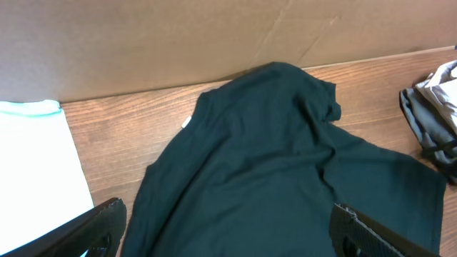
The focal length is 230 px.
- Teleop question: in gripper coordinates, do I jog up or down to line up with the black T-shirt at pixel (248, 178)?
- down
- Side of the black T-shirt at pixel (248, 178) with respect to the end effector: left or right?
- right
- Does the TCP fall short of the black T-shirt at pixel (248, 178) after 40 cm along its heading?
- no
